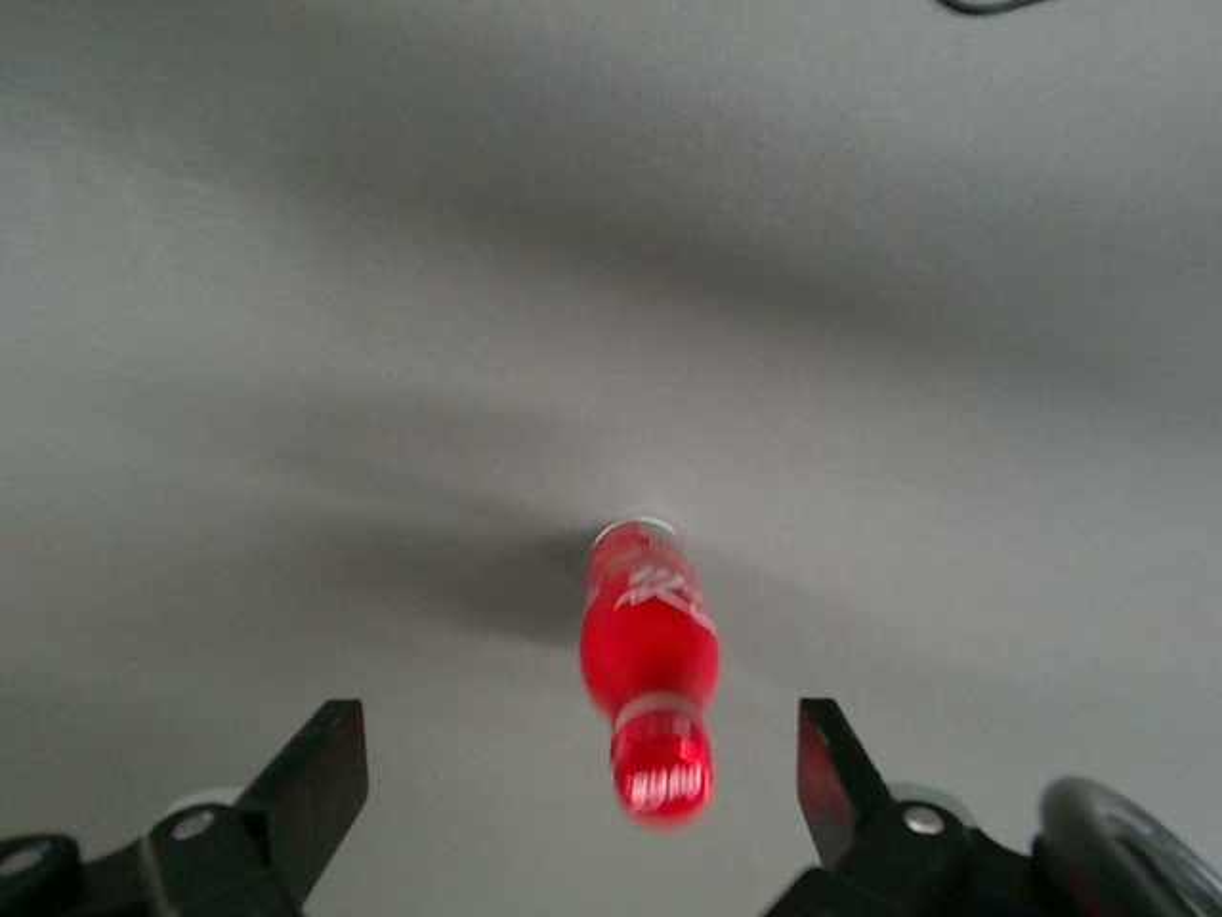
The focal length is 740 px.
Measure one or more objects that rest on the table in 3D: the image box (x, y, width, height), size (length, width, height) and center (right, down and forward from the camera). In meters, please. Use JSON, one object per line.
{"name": "red plastic bottle", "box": [580, 518, 140, 309], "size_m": [0.043, 0.038, 0.179], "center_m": [0.012, 0.057, 0.276]}

